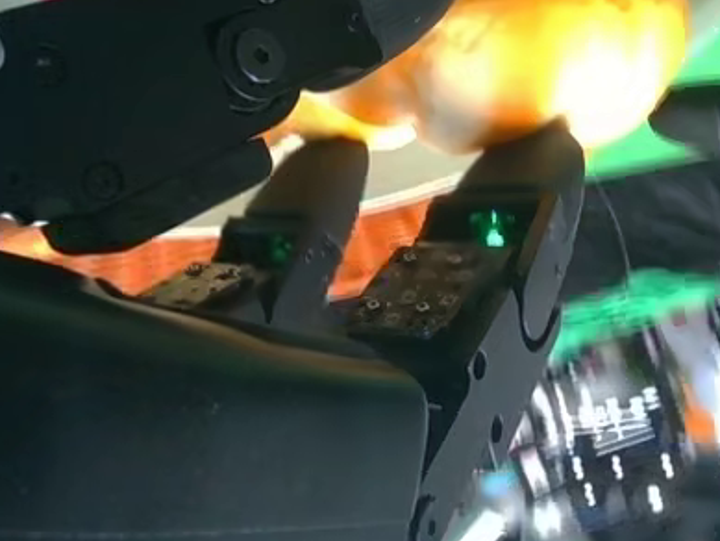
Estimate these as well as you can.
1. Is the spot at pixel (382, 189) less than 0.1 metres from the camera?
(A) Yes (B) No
B
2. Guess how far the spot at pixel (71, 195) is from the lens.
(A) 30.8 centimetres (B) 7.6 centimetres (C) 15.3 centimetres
B
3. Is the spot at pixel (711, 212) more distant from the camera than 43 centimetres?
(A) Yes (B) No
A
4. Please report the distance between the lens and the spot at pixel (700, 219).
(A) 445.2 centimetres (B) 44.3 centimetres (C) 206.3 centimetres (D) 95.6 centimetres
D
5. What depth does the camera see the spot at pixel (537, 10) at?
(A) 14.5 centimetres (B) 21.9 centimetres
A
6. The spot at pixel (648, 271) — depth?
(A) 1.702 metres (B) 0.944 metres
B
